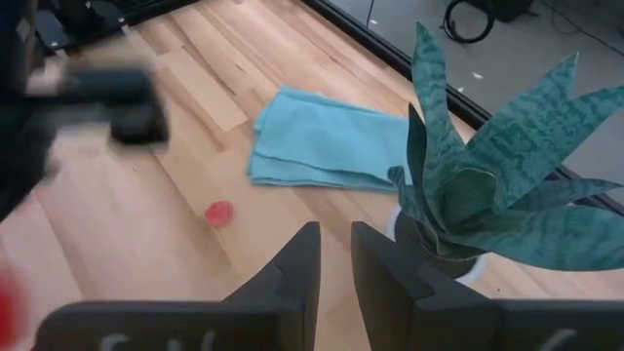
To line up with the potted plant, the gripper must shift right.
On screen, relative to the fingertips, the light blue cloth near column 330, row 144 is higher.
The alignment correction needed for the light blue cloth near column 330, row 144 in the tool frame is 2 cm right and 5 cm down.
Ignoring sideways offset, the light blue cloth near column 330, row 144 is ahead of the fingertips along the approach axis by 32 cm.
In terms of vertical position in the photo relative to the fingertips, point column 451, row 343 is further down.
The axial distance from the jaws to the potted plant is 10 cm.
